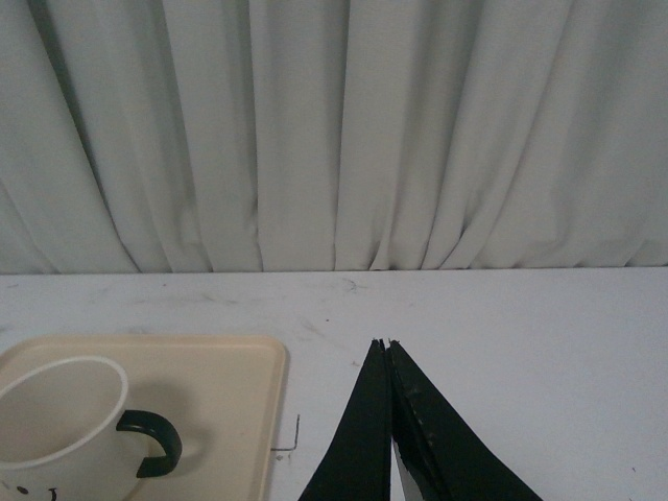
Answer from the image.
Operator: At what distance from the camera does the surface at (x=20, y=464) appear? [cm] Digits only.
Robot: 25.2
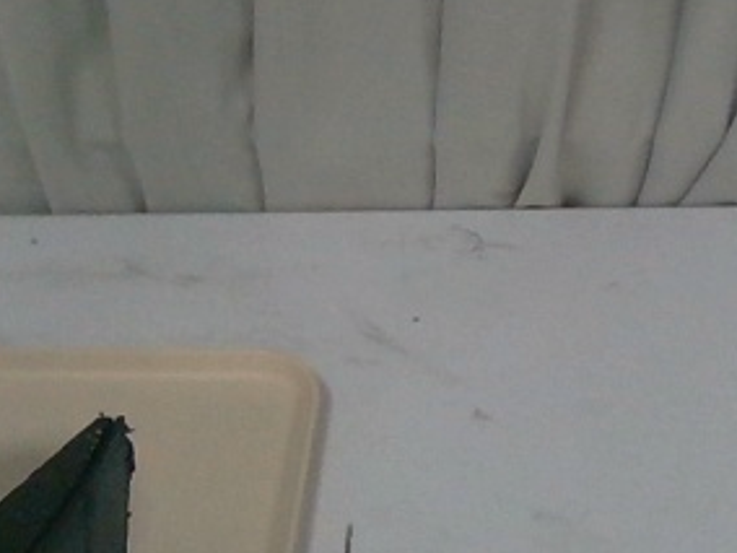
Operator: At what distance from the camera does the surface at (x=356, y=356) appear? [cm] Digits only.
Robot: 52.8
